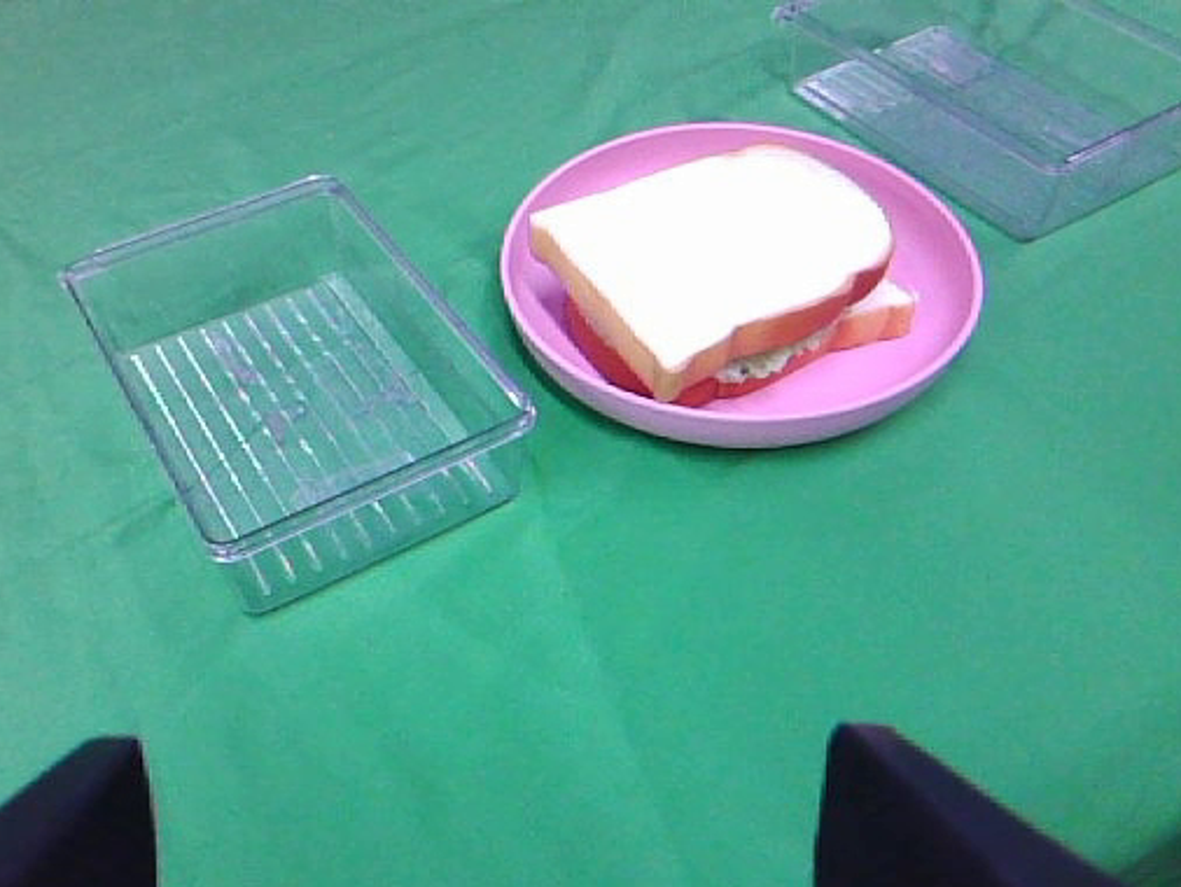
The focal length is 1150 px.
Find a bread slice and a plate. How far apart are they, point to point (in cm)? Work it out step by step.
Bread slice: pixel (710, 262), depth ≈ 48.6 cm
Plate: pixel (846, 390), depth ≈ 49.6 cm
Offset across the image ≈ 8.0 cm
Depth offset = 49.6 − 48.6 = 1.0 cm
Total distance = √(offset across the image² + depth offset²) = √(8.0² + 1.0²) = 8.1 cm
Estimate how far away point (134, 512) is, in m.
0.473
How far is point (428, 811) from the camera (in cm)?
38.3
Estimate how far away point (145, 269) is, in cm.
51.9
